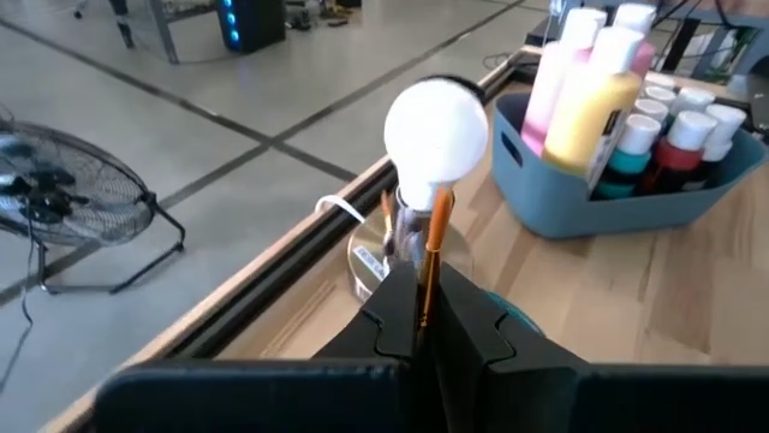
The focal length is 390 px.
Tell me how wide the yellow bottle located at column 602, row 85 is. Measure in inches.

approximately 1.8 inches

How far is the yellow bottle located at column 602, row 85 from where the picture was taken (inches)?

approximately 10.4 inches

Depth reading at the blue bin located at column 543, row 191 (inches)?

approximately 12.2 inches

